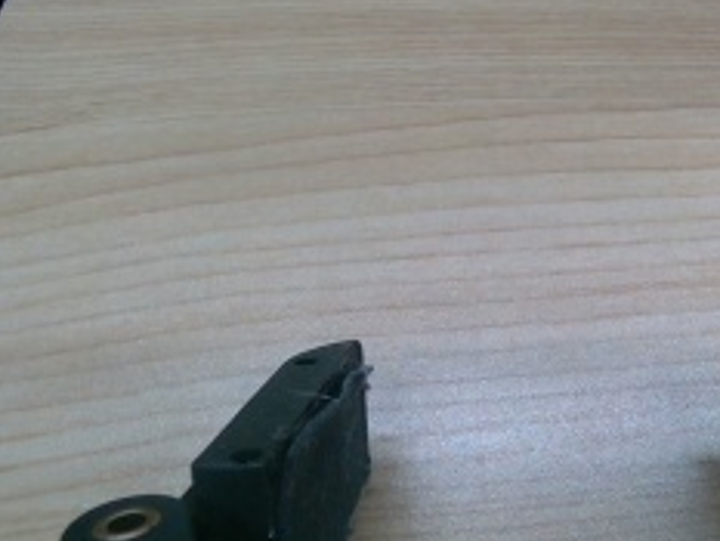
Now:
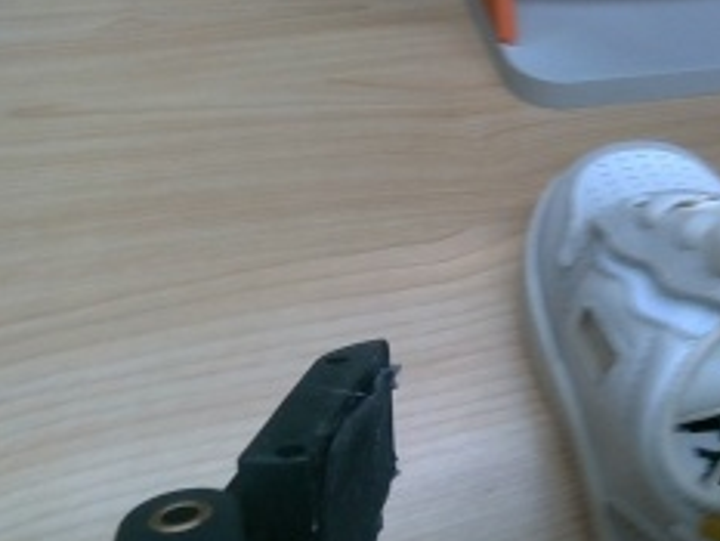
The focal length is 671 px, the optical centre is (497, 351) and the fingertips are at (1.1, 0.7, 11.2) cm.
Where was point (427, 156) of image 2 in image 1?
out of view
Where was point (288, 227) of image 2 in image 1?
[532, 66]
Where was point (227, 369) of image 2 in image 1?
[445, 252]
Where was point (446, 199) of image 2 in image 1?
out of view
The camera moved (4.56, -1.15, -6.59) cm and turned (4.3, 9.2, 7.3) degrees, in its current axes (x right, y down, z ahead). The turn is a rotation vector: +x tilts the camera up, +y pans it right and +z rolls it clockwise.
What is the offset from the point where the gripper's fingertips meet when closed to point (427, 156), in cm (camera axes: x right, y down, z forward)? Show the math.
In image 1: out of view, so can't triangulate
Depth ≈ 25.1 cm
Right of the camera = (x − centre x) × depth ÷ focal length = (427 − 497) × 25.1 ÷ 671 = -2.6 cm
Down from the camera = (y − centre y) × depth ÷ focal length = (156 − 351) × 25.1 ÷ 671 = -7.3 cm
From the fingertips = (right, down, depth) − fingertips = (-2.6, -7.3, 25.1) − (1.1, 0.7, 11.2) = (-3.7, -8.0, 13.9) cm
Between the fingers? no
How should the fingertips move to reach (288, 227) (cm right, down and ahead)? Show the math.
In image 1: (532, 66)
Lens distortion: small
Without the rotation = (532, 66) rotated by (-4.3, -9.2, -7.3) degrees = (392, 126)
Shift in x = 392 − 288 = 104 px
Pixels from centre = 392 − 497 = -105 px
Depth = (focal length × move right − pixels from centre × move ahead) ÷ shift = (671 × 4.56 − (-105) × (-6.59)) ÷ 104 = (3059.76 − 691.95) ÷ 104 = 2367.81 ÷ 104 = 22.8 cm
Right of the camera = (x − centre x) × depth ÷ focal length = (288 − 497) × 22.8 ÷ 671 = -7.1 cm
Down from the camera = (y − centre y) × depth ÷ focal length = (227 − 351) × 22.8 ÷ 671 = -4.2 cm
From the fingertips = (right, down, depth) − fingertips = (-7.1, -4.2, 22.8) − (1.1, 0.7, 11.2) = (-8.2, -4.9, 11.6) cm
Between the fingers? no
